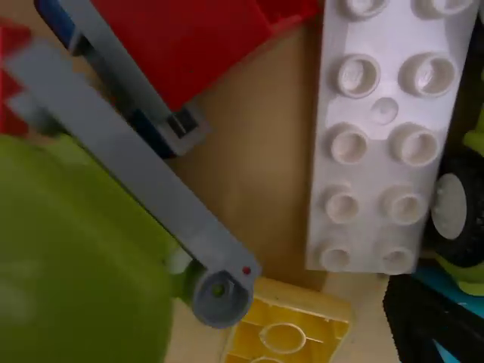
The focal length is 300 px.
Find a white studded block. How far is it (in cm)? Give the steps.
Position in the image: (378, 144)
Edge pixels: (316, 129), (446, 139)
Size in the image = sqrt((446 - 316)^2 + (139 - 129)^2) = 130 px
Physical size ≈ 3.3 cm
Depth = focal length * physical size / size in the image = 300 * 3.3 / 130 = 7.6 cm
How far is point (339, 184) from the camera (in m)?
0.081
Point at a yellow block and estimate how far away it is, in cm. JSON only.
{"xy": [290, 321], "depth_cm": 8.9}
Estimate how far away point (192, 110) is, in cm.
7.7
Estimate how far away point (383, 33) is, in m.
0.066
